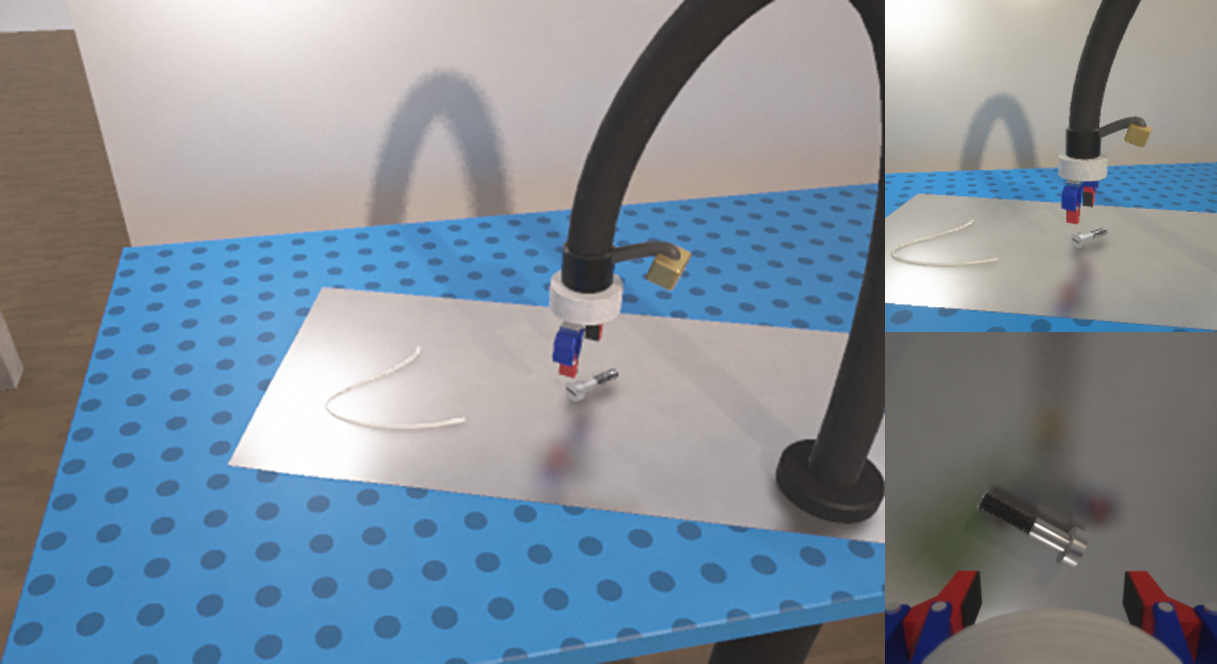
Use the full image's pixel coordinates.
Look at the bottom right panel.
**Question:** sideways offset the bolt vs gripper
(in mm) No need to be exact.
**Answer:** left 6 mm

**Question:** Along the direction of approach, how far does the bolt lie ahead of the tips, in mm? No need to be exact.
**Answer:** 33 mm

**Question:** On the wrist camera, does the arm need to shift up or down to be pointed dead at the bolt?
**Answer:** up

